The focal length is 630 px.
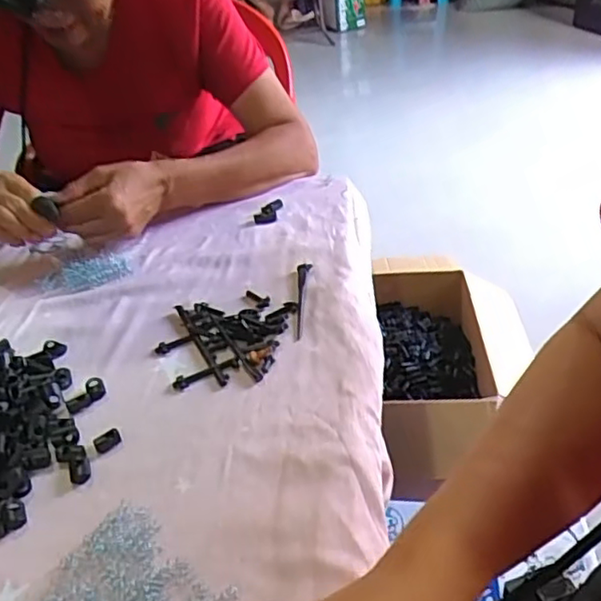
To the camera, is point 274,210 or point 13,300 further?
point 274,210

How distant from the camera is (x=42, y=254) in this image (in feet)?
2.477

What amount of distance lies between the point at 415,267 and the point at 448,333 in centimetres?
16.2

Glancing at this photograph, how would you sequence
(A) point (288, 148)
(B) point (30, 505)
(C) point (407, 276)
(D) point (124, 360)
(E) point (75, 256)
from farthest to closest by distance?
1. (C) point (407, 276)
2. (A) point (288, 148)
3. (E) point (75, 256)
4. (D) point (124, 360)
5. (B) point (30, 505)

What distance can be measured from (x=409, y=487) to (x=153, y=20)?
0.711 m

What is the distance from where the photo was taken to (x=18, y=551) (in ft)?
1.401

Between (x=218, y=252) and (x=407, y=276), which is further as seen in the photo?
(x=407, y=276)

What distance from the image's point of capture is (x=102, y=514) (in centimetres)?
44.3

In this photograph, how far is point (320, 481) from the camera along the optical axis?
0.443 meters

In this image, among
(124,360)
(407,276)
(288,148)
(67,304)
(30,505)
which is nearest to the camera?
(30,505)

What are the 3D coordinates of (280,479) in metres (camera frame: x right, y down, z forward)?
(-0.014, 0.127, 0.451)

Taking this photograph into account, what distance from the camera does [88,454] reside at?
48.8cm

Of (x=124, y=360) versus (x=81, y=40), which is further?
(x=81, y=40)

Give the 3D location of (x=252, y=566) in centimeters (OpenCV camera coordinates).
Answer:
(-3.1, 16.8, 40.0)

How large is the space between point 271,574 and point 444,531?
0.148 metres

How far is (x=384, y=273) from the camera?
4.069 ft

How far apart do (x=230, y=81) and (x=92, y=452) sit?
0.580 metres

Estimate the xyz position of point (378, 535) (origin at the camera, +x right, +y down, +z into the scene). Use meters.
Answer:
(0.051, 0.153, 0.414)

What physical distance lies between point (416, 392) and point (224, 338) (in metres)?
0.571

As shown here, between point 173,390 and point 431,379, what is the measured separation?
644mm

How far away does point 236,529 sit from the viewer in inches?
16.70

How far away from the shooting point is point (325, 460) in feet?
1.494

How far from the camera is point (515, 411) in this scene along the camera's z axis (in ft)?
1.135
